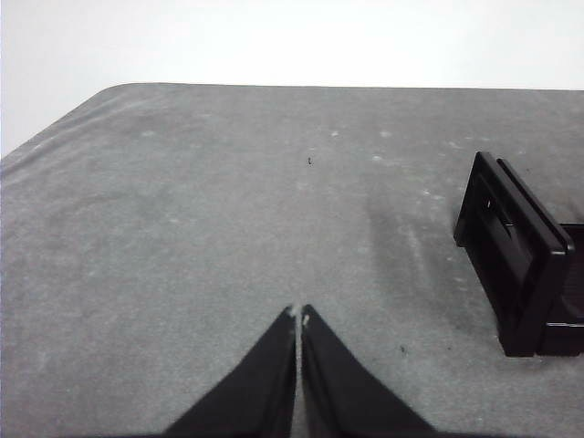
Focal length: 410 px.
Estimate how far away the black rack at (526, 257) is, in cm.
25.7
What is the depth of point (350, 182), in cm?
42.7
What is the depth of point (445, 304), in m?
0.29
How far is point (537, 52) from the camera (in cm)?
63.9
